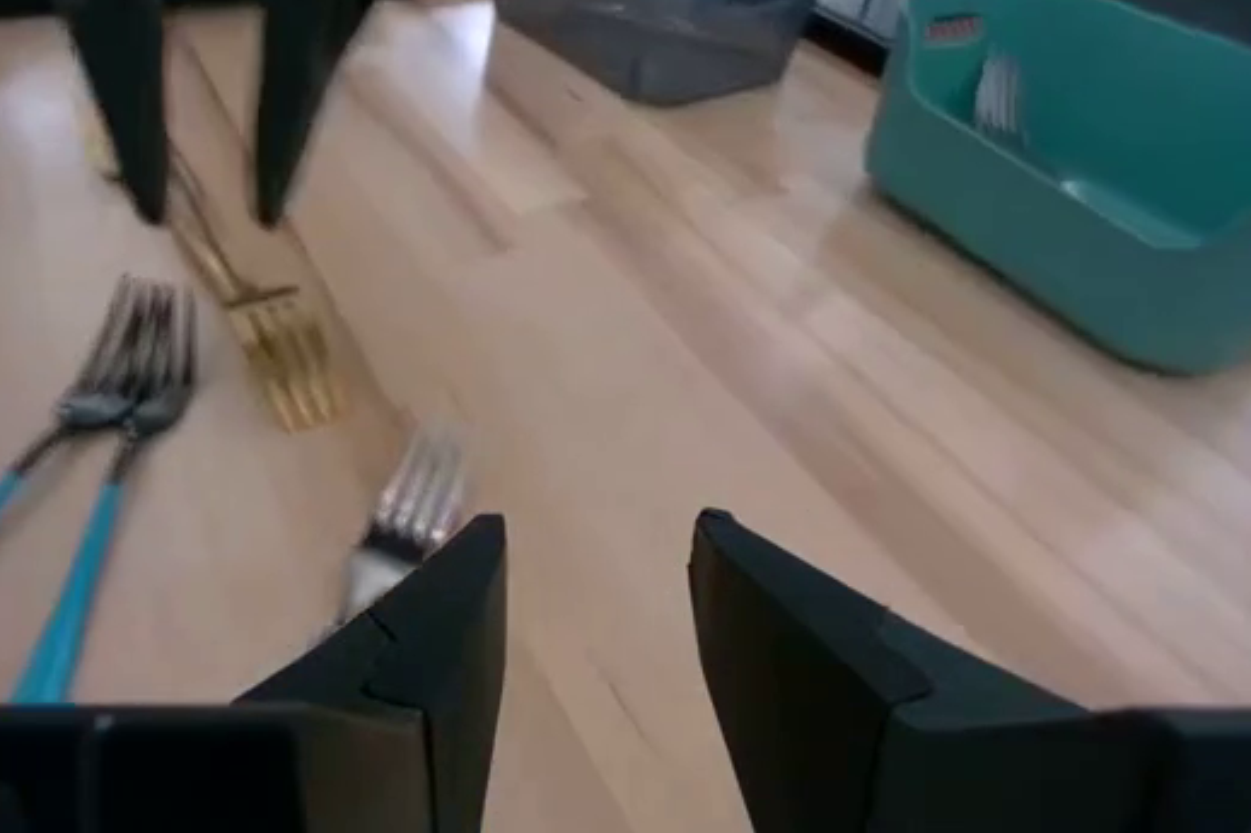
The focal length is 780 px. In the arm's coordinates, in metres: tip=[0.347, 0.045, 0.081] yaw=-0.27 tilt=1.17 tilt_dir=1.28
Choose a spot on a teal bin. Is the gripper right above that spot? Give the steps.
Teal bin: at (1201, 129)
Going straight down, the gripper lands at: (560, 797)
Offset right in the image ≈ 0.301 m
Offset up in the image ≈ 0.284 m
Image right, in the arm's axes = (cos(yaw), sin(yaw)) = (cos(-0.27), sin(-0.27)) = (0.964, -0.267)
Image up, in the arm's axes = (-sin(yaw), cos(yaw)) = (0.267, 0.964)
Move = offset right × image right + offset up × image up = 0.301 × (0.964, -0.267) + 0.284 × (0.267, 0.964) = (0.366, 0.193) m
New position = tip + move = (0.347, 0.045) + (0.366, 0.193) = (0.713, 0.238) m
Distance to move = √(0.366² + 0.193²) = 0.414 m
Lined up (within 0.02 m)? 0.414 ≥ 0.02, so no
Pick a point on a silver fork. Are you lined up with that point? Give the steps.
Silver fork: at (419, 508)
Going straight down, the gripper lands at: (560, 797)
Offset right in the image ≈ -0.040 m
Offset up in the image ≈ 0.079 m
Image right, in the arm's axes = (cos(yaw), sin(yaw)) = (cos(-0.27), sin(-0.27)) = (0.964, -0.267)
Image up, in the arm's axes = (-sin(yaw), cos(yaw)) = (0.267, 0.964)
Move = offset right × image right + offset up × image up = -0.040 × (0.964, -0.267) + 0.079 × (0.267, 0.964) = (-0.017, 0.087) m
New position = tip + move = (0.347, 0.045) + (-0.017, 0.087) = (0.330, 0.132) m
Distance to move = √((-0.017)² + 0.087²) = 0.089 m
Lined up (within 0.02 m)? 0.089 ≥ 0.02, so no
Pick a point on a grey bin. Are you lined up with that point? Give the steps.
Grey bin: at (679, 37)
Going straight down, the gripper lands at: (560, 797)
Offset right in the image ≈ 0.069 m
Offset up in the image ≈ 0.371 m
Image right, in the arm's axes = (cos(yaw), sin(yaw)) = (cos(-0.27), sin(-0.27)) = (0.964, -0.267)
Image up, in the arm's axes = (-sin(yaw), cos(yaw)) = (0.267, 0.964)
Move = offset right × image right + offset up × image up = 0.069 × (0.964, -0.267) + 0.371 × (0.267, 0.964) = (0.166, 0.339) m
New position = tip + move = (0.347, 0.045) + (0.166, 0.339) = (0.513, 0.384) m
Distance to move = √(0.166² + 0.339²) = 0.377 m
Lined up (within 0.02 m)? 0.377 ≥ 0.02, so no
